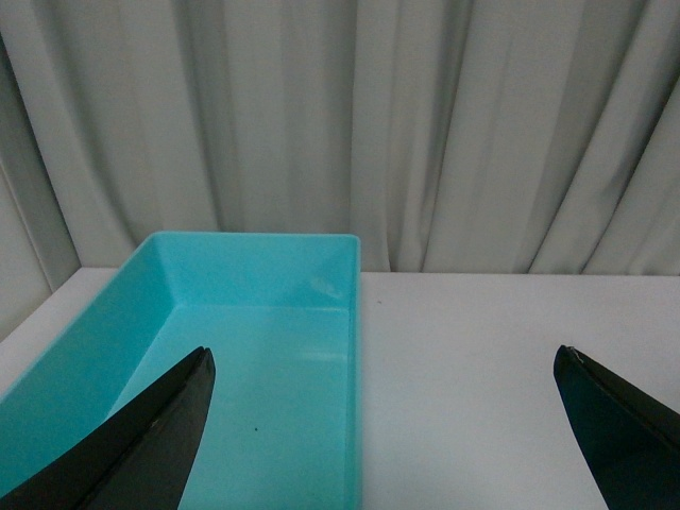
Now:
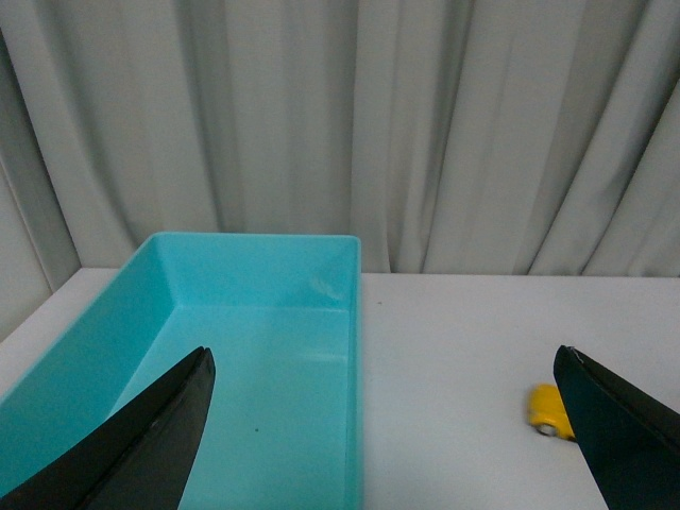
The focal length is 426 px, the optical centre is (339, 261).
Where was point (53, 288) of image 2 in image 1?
[53, 288]
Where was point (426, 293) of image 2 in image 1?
[426, 292]
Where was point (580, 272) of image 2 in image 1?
[581, 270]
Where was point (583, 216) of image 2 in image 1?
[584, 214]
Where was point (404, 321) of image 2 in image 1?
[404, 320]
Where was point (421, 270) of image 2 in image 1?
[421, 269]
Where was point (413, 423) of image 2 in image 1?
[413, 422]
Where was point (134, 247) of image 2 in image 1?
[133, 246]
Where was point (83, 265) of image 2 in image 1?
[82, 264]
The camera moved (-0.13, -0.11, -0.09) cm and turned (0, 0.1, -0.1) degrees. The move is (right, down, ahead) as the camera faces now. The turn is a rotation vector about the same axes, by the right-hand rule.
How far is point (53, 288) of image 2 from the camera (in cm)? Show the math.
Match in image 1: (53, 288)
Lens distortion: small
With the camera's turn undone = (53, 288) rotated by (0, -0.1, 0.1) degrees = (52, 288)
Disparity in x = 52 - 53 = -1 px, too small to triangulate
Depth by eye: about 54.1 cm
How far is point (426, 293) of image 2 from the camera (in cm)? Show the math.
Match in image 1: (426, 292)
Lens distortion: small
With the camera's turn undone = (426, 292) rotated by (0, -0.1, 0.1) degrees = (425, 292)
Disparity in x = 425 - 426 = -1 px, too small to triangulate
Depth by eye: about 54.9 cm
